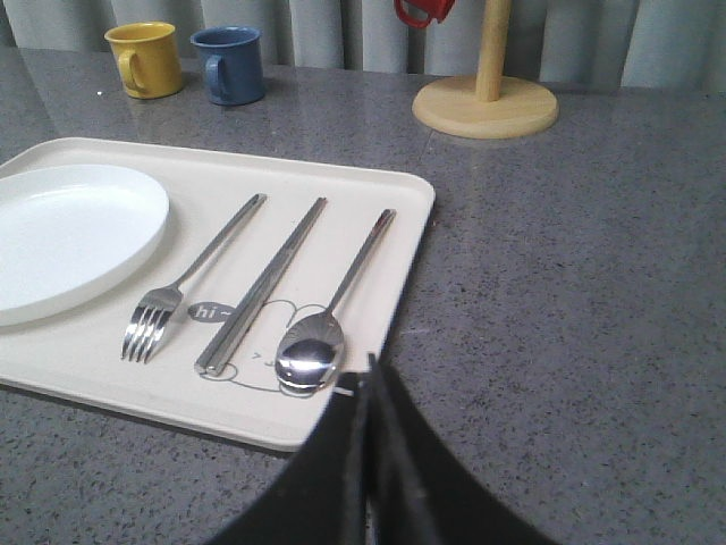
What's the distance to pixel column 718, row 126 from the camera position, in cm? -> 54.1 centimetres.
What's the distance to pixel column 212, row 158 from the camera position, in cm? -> 50.1 centimetres.
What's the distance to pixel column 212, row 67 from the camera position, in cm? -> 58.8 centimetres.
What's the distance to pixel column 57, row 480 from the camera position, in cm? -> 26.1 centimetres.
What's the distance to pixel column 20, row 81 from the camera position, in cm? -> 71.1 centimetres.
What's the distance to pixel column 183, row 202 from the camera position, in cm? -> 45.4 centimetres.
